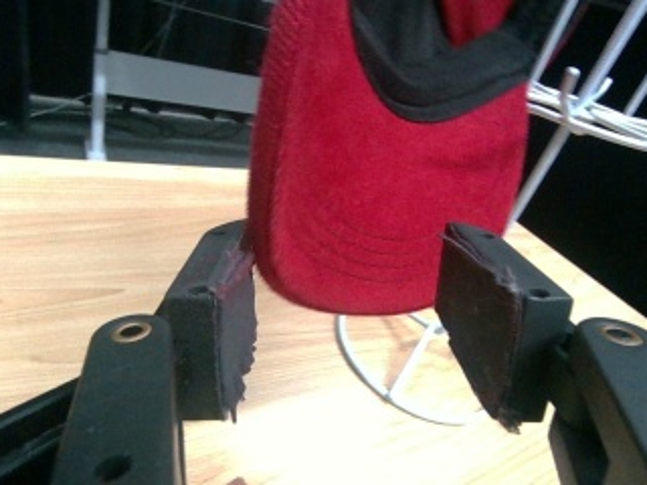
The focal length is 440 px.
Q1. Pixel x=35, y=211 or pixel x=110, y=110: which one is nearer the camera?
A1. pixel x=35, y=211

Q2. Which is at less depth: pixel x=439, y=332 or pixel x=25, y=296?
A2. pixel x=25, y=296

Q3. I'd like the distance from the camera to pixel x=310, y=443. Use mm. Digits only.
A3. 253

Q4. I need to know: is pixel x=530, y=465 over 420 mm from the camera?
A4. No.

Q5. Pixel x=199, y=49: more than 3000 mm from the lens or not?
A5. No.

Q6. Find the real distance, not the image one, between pixel x=199, y=49 and pixel x=530, y=465. Use mm. Digits only.
A6. 1779

